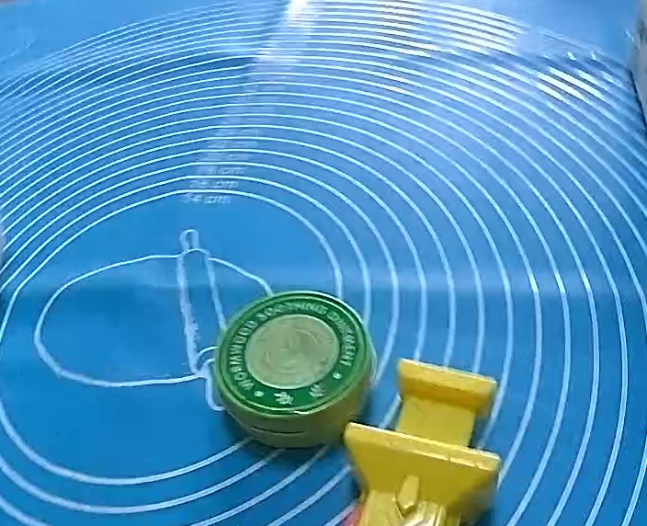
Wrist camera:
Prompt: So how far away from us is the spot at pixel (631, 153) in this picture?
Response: ~29 centimeters.

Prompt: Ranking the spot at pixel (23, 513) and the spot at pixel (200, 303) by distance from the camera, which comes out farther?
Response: The spot at pixel (200, 303).

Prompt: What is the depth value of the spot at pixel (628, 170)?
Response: ~28 centimeters.

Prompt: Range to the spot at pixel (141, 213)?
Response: ~29 centimeters.

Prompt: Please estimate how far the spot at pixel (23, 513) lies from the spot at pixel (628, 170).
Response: ~27 centimeters.

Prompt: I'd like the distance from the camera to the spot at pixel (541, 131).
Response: ~30 centimeters.

